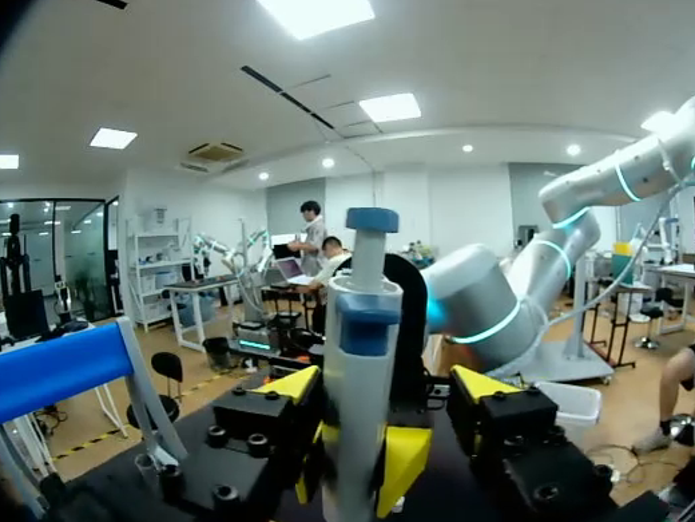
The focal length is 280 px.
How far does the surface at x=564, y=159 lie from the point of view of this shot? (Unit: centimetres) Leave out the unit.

381

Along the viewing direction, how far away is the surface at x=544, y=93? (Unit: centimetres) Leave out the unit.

205

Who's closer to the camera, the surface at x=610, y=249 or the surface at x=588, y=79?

surface at x=588, y=79

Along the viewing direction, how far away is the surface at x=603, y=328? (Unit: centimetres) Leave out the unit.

231

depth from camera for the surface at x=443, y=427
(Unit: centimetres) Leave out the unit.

45

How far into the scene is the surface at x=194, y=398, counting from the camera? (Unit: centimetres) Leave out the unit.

185

